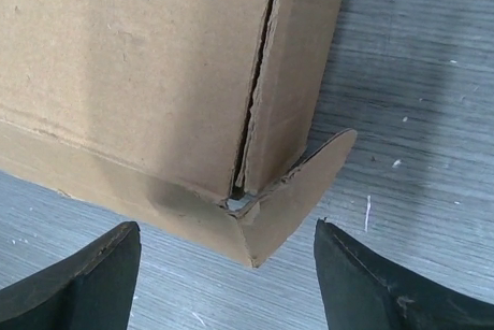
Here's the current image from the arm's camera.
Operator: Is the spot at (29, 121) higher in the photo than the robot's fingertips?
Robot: yep
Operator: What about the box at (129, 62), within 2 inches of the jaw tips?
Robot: nope
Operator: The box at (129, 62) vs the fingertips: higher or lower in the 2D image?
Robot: higher
